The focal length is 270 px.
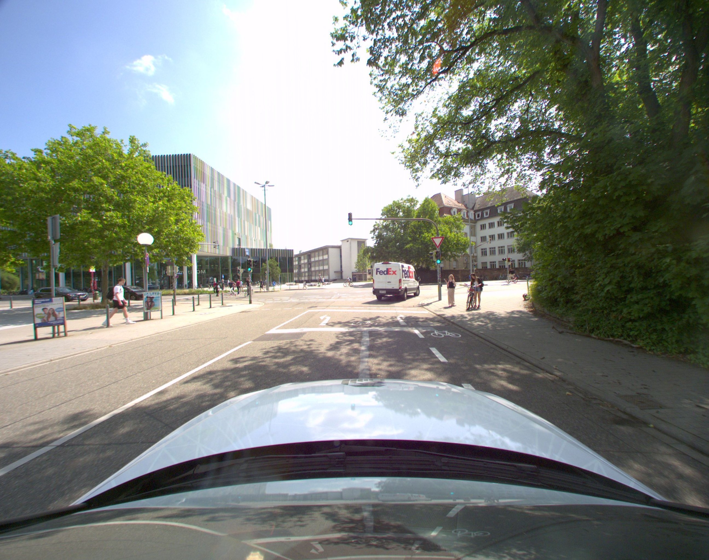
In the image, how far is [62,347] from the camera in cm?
700

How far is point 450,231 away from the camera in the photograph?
4532 centimetres

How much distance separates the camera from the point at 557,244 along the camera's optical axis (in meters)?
7.97

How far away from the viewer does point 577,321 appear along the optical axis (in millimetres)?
6652

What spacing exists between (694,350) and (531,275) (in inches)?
263

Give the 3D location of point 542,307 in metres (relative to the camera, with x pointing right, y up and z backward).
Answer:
(6.55, -1.03, -9.48)

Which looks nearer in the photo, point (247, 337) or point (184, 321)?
point (247, 337)

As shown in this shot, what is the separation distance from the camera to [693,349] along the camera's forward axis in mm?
4280

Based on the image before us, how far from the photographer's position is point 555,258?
8.92 metres

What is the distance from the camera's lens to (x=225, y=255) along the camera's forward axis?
6720 cm

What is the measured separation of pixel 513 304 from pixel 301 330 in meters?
9.80

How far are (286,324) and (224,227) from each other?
219ft

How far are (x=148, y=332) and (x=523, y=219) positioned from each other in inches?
494

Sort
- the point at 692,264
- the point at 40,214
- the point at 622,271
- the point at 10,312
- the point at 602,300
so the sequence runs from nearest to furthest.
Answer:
the point at 692,264, the point at 622,271, the point at 602,300, the point at 40,214, the point at 10,312

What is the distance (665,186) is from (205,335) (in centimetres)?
1153

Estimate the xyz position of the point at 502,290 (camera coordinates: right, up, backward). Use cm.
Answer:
(1204, -103, -2232)

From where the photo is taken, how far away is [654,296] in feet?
15.7

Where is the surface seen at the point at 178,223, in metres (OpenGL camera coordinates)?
(-14.94, 4.47, -21.84)

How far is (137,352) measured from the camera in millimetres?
6308

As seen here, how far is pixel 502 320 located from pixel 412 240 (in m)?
39.0

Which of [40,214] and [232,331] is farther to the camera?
[40,214]

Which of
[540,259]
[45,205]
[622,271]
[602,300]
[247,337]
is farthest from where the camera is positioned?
[45,205]
